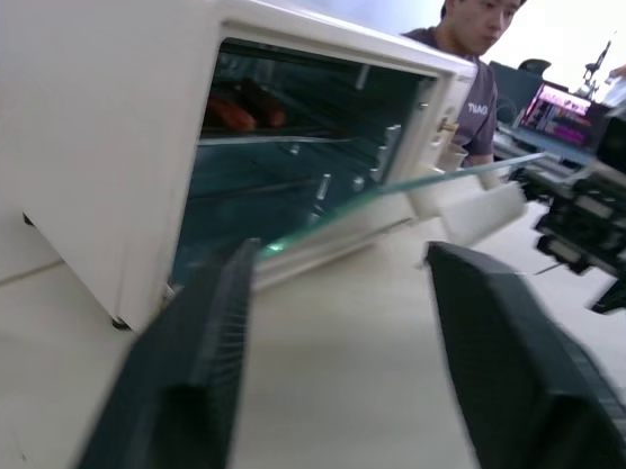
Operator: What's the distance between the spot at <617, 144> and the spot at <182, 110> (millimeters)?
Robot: 254 millimeters
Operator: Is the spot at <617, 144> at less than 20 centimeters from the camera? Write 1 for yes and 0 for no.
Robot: 0
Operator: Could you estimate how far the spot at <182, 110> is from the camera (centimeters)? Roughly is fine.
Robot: 18 centimeters
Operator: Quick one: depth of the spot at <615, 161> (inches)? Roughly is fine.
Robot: 11 inches
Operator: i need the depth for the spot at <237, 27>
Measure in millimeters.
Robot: 174 millimeters
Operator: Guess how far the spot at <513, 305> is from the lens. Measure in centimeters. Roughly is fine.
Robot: 7 centimeters
